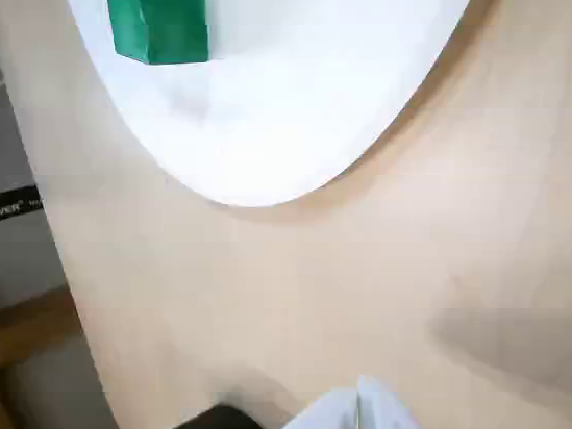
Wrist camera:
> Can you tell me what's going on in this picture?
A close view from above shows a green block on a white plate on a pale wooden surface, with parts of what looks like a gripper at the bottom edge.
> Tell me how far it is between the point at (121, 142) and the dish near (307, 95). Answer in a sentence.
Between the point at (121, 142) and the dish near (307, 95), the distance is 4.9 in.
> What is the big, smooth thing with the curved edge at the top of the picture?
A white plate
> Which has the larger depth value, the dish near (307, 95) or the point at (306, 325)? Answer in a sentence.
In this photo, of the dish near (307, 95) and the point at (306, 325), the more distant one is the point at (306, 325).
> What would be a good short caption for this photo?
Green block on a white plate
